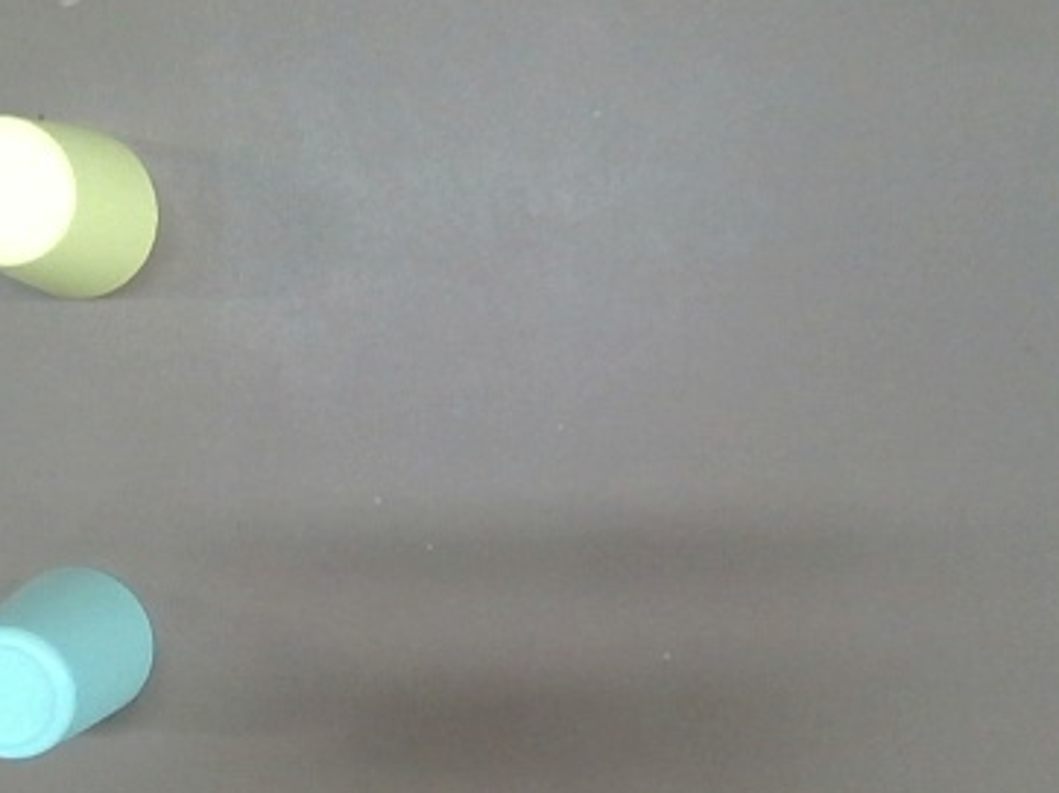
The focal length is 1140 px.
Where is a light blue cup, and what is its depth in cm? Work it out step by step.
Location: (62, 654)
Edges: (6, 604), (87, 726)
Apparent span = √((87 - 6)² + (726 - 604)²) = 146 px
Actual span ≈ 6.2 cm
Depth = focal length × actual span / apparent span = 1140 × 6.2 / 146 = 48.4 cm
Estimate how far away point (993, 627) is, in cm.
52.9
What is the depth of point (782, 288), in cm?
50.9
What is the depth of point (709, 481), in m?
0.523
